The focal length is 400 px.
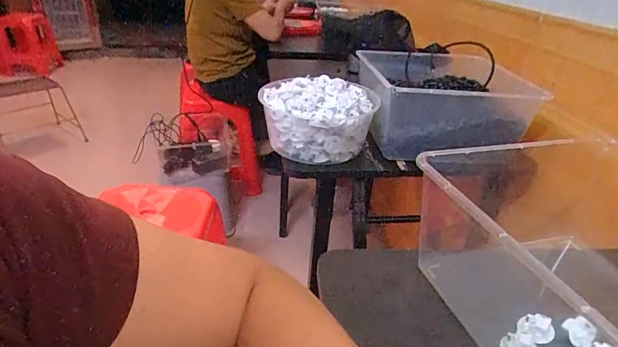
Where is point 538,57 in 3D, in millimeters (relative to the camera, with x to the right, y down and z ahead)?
(552, -278, 961)

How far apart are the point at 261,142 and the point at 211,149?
51.3 centimetres

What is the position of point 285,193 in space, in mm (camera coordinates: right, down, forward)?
(-121, 107, 2098)

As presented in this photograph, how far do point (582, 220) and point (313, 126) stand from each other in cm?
46.4

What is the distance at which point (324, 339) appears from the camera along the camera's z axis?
0.254m

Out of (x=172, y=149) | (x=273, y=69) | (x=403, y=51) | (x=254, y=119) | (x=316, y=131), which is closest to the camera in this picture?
(x=316, y=131)

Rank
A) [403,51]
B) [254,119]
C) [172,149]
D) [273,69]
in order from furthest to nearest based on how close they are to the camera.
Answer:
[254,119] → [273,69] → [172,149] → [403,51]

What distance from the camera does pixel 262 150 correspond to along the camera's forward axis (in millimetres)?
2221

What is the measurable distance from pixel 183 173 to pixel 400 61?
1171 mm

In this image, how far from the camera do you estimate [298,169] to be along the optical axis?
779 mm

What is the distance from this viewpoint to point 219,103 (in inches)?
78.76

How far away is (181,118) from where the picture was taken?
1.892m

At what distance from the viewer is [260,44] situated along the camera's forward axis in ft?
6.261

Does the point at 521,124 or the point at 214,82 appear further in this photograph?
the point at 214,82

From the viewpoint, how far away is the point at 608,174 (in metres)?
0.574

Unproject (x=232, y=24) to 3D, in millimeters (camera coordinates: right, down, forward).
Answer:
(-406, -789, 2112)

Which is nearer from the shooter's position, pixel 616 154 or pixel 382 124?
pixel 616 154

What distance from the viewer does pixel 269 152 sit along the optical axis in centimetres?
225.9

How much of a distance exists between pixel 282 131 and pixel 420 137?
0.863 ft

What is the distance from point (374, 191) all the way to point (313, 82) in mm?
248

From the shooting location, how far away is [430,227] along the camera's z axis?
55.1 centimetres

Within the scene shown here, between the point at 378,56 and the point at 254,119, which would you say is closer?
the point at 378,56

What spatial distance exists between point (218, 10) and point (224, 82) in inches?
15.86
